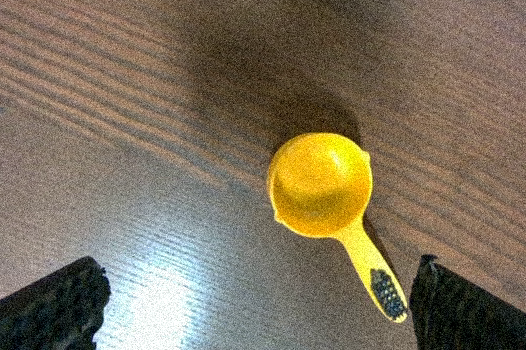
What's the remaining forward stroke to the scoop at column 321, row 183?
13.2 centimeters
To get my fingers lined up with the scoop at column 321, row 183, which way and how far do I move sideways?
right 4.1 centimeters
